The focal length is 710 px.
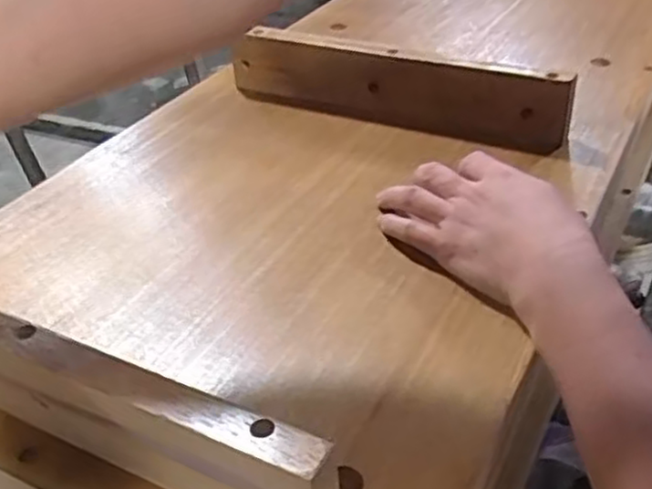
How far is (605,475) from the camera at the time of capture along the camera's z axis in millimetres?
320

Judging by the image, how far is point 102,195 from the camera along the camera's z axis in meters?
0.545

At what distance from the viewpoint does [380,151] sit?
1.884 feet

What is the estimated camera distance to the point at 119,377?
1.023 ft

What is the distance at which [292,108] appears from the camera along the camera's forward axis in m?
0.653

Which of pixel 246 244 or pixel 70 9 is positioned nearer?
pixel 70 9

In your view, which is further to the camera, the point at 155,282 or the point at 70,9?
the point at 155,282

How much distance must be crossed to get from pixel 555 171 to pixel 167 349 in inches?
12.53

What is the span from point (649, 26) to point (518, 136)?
303 mm

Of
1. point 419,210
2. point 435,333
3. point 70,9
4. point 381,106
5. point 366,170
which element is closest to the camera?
point 70,9

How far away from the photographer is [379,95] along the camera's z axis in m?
0.613

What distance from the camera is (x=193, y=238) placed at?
0.494 m

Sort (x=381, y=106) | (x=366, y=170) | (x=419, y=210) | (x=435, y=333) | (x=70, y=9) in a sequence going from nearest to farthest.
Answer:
(x=70, y=9) → (x=435, y=333) → (x=419, y=210) → (x=366, y=170) → (x=381, y=106)

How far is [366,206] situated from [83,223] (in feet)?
0.664

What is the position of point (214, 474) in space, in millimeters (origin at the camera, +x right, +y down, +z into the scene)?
(-46, 96, 295)

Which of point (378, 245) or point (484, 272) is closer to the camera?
point (484, 272)

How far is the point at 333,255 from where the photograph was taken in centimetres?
46.7

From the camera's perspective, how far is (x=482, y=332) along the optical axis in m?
0.400

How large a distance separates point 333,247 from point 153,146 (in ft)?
0.709

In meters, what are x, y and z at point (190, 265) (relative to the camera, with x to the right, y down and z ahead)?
(-0.089, 0.014, 0.468)

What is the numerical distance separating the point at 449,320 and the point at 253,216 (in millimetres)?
170

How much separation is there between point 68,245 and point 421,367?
262 millimetres

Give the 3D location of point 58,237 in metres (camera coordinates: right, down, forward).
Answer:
(-0.186, -0.005, 0.502)
